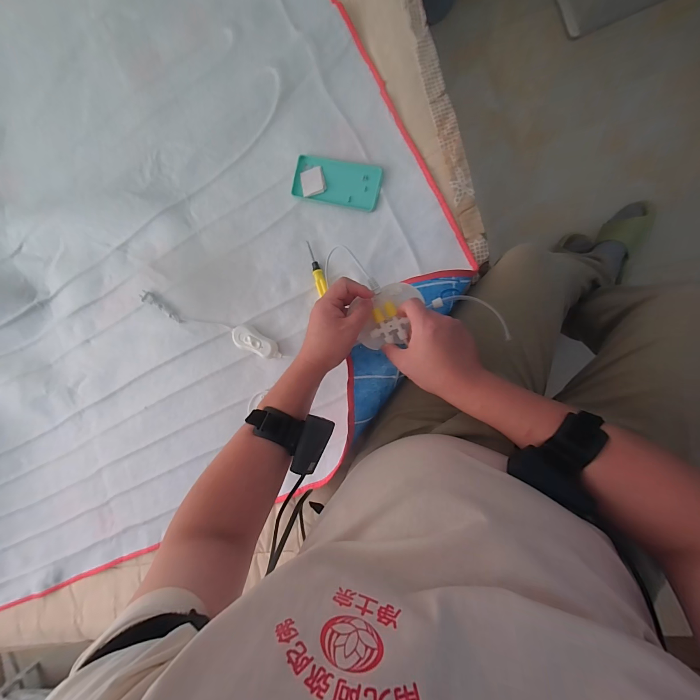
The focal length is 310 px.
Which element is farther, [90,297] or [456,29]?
[456,29]

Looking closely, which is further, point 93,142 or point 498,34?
point 498,34

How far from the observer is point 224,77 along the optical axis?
593mm

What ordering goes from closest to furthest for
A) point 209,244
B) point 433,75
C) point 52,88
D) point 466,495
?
point 466,495, point 433,75, point 209,244, point 52,88

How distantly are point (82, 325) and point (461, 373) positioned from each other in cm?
85.8

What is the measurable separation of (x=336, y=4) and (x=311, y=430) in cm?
71.5

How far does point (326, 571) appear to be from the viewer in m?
0.221

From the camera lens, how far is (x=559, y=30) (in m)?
0.784

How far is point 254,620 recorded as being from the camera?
186 mm

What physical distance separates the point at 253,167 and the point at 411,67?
324mm

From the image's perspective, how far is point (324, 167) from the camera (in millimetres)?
553

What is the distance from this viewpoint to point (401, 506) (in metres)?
0.266

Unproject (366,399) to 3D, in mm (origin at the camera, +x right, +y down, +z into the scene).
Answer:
(23, 71, 434)

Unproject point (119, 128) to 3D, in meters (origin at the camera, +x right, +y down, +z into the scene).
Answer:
(-0.502, -0.482, 0.666)

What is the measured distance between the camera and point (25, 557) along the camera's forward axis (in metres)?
0.723

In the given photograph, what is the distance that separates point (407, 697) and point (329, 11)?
33.76 inches

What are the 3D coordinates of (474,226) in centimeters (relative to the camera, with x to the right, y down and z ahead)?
(19.9, -19.7, 48.8)

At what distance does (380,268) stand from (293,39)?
1.458ft

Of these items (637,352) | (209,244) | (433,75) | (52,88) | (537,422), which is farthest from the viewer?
(52,88)

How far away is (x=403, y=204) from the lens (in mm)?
523

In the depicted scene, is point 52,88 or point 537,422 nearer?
point 537,422

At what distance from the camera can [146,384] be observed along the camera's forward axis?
0.670 meters

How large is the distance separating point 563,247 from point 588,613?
32.99 inches
